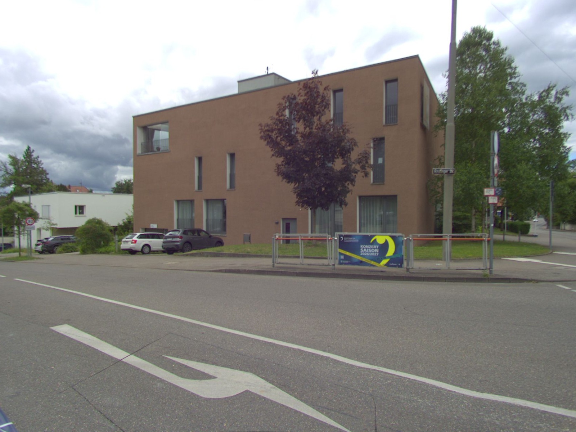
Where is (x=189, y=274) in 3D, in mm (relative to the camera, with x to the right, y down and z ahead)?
(-3381, 1963, 12131)

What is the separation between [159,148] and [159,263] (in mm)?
15807

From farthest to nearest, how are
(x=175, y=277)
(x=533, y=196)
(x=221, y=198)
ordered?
(x=221, y=198)
(x=533, y=196)
(x=175, y=277)

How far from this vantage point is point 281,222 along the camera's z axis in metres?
23.7

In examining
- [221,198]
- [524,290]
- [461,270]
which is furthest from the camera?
[221,198]

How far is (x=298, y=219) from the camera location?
2306cm

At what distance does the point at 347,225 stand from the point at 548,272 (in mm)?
11868

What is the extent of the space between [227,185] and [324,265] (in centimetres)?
1618

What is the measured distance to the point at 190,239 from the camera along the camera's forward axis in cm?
2102

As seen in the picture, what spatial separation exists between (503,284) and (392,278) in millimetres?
2465

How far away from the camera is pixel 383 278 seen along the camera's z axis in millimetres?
9838

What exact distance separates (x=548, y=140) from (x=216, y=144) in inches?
777

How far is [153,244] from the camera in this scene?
23739 mm

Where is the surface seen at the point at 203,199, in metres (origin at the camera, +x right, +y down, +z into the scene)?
(-6.38, -1.21, 26.70)

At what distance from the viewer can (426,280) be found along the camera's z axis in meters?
9.57

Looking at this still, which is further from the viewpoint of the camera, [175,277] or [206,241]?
[206,241]

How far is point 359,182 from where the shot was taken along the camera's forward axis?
2116 cm

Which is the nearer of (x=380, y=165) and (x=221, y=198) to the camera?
(x=380, y=165)

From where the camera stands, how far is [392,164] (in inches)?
799

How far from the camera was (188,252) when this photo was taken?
20.7 m

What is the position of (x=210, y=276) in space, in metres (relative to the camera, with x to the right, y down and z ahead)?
(-2.48, 1.89, 11.31)

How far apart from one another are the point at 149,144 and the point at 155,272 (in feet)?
68.2

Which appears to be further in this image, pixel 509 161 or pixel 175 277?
pixel 509 161
